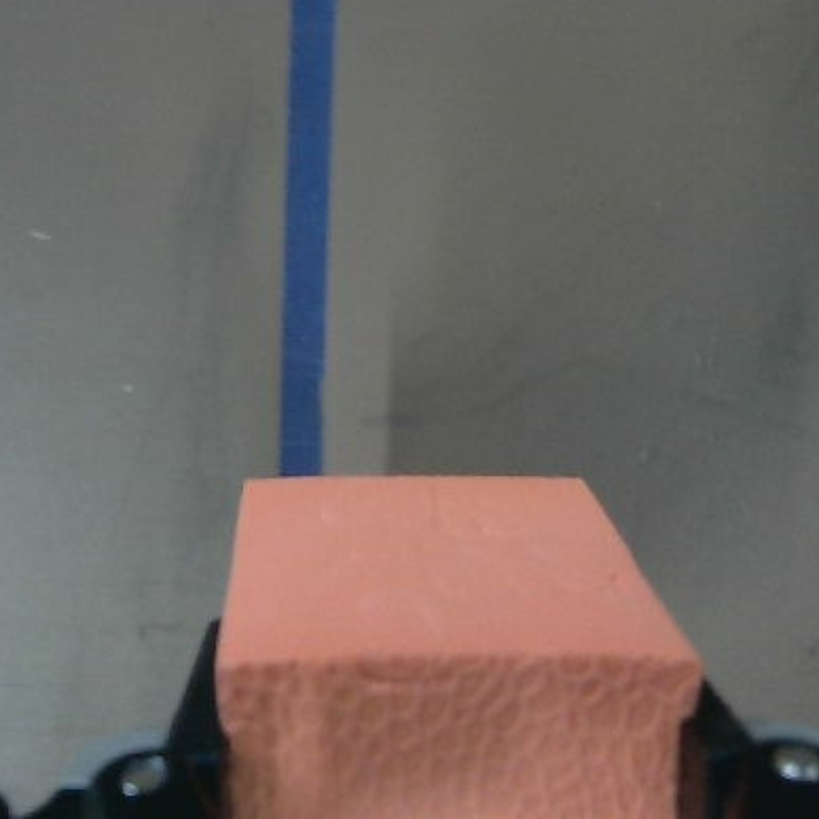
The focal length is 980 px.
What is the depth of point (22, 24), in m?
0.211
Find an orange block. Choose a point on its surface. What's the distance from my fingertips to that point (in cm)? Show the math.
Where the fingertips would meet: at (433, 668), depth ~ 16.0 cm
Orange block: at (451, 648), depth ~ 11.4 cm
Forward = object depth - fingertip depth = 11.4 - 16.0 = -4.6 cm
Right of the fingertips ~ -0.1 cm
Down from the fingertips ~ -1.9 cm
Straight-line distance = sqrt(forward**2 + right**2 + down**2) = sqrt((-4.6)**2 + (-0.1)**2 + (-1.9)**2) = 5.0 cm
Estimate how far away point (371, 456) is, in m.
0.225
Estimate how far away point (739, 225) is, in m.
0.221
